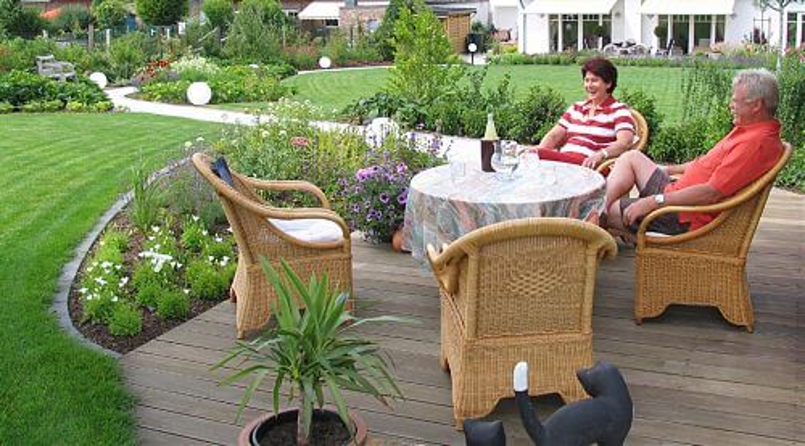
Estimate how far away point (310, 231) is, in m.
5.016
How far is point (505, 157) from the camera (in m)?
4.859
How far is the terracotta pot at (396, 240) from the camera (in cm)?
617.8
